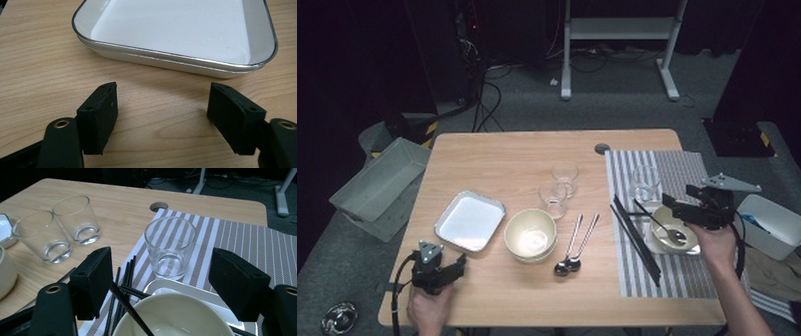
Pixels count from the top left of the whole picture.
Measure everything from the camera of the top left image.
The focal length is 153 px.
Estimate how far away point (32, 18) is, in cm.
16.4
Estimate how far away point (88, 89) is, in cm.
12.3
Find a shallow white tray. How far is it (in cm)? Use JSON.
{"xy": [181, 31], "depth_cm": 14.8}
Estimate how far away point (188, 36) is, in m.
0.145
